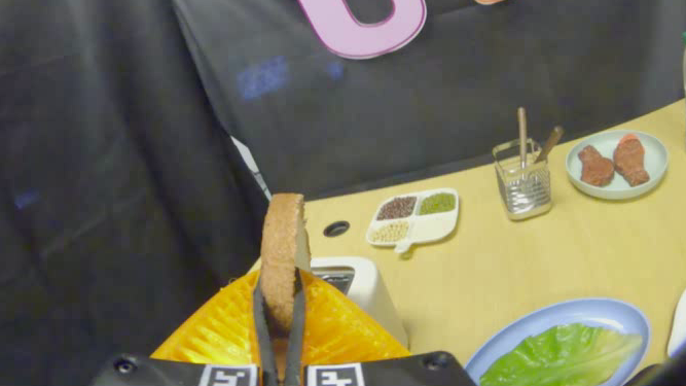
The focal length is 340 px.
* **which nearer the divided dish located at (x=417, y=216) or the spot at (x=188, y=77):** The divided dish located at (x=417, y=216)
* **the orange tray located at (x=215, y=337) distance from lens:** 9 centimeters
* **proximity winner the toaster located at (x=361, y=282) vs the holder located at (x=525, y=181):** The toaster
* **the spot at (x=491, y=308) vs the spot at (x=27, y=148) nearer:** The spot at (x=491, y=308)
